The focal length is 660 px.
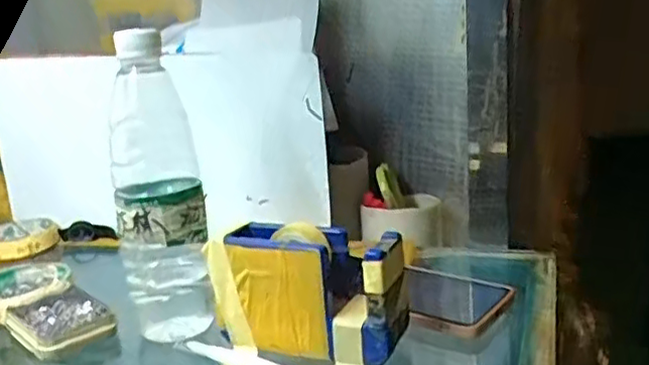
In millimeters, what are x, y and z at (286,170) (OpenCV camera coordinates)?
(-38, -12, 669)

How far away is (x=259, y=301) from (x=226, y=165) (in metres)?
0.268

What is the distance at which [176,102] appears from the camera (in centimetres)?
49.5

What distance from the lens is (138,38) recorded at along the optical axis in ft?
1.499

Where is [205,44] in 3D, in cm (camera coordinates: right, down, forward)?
(-13.2, -15.2, 72.7)

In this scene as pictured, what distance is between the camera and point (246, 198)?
2.268 feet

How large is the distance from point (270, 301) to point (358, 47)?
14.70 inches

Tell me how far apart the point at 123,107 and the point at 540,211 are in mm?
535

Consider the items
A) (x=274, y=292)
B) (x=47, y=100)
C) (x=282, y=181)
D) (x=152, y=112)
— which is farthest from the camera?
(x=47, y=100)

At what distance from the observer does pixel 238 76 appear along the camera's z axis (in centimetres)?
68.0

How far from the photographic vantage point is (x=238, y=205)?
0.697 m

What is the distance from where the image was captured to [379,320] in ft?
1.370

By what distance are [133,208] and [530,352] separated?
28.9 centimetres

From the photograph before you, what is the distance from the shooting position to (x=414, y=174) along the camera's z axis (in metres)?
0.742

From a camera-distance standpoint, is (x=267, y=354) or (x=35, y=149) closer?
(x=267, y=354)

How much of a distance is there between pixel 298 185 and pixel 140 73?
22.8 centimetres

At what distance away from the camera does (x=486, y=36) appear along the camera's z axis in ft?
1.802

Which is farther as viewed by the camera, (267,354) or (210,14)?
(210,14)

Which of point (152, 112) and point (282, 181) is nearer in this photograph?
point (152, 112)

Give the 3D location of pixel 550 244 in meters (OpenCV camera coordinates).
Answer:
(0.304, 0.083, 0.885)

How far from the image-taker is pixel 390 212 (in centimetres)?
66.3

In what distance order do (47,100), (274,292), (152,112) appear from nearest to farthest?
1. (274,292)
2. (152,112)
3. (47,100)

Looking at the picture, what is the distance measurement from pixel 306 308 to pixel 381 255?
0.223 feet
